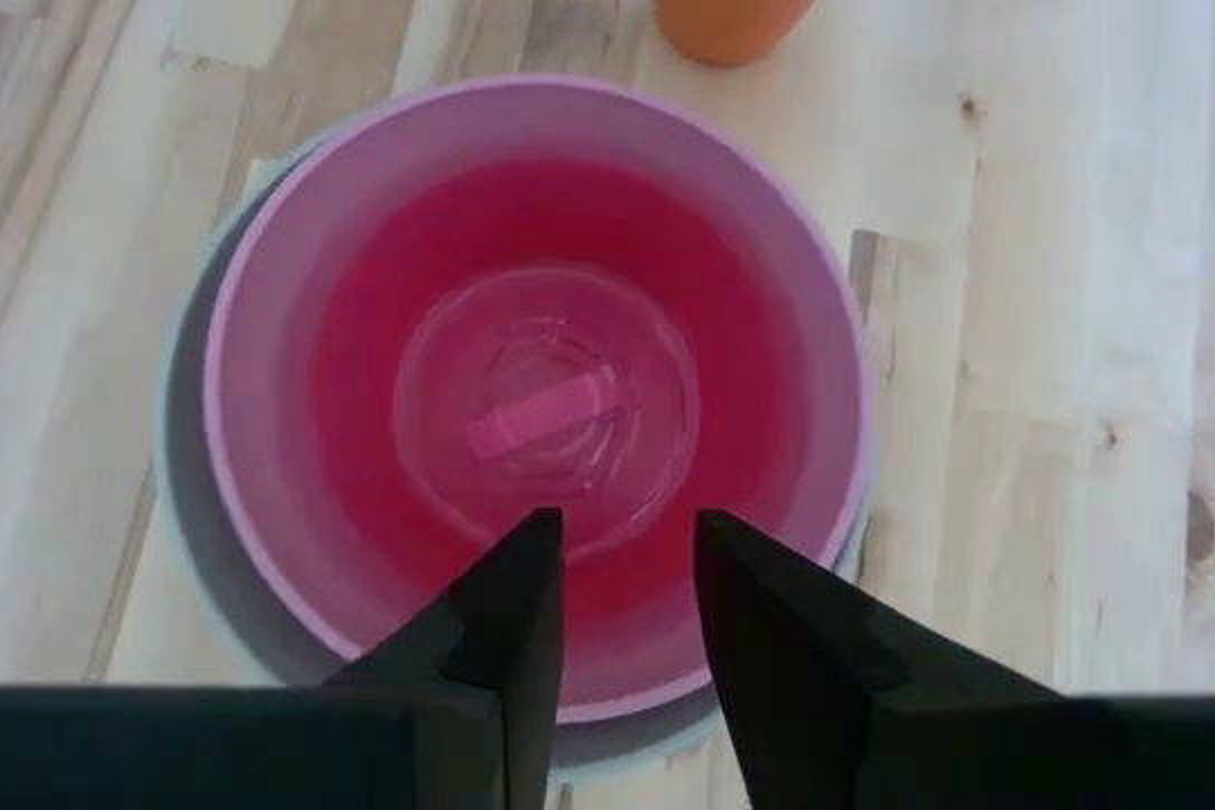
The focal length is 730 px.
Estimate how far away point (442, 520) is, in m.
0.210
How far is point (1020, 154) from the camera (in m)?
0.276
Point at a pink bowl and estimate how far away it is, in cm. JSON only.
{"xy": [534, 325], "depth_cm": 23.0}
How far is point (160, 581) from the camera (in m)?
0.240
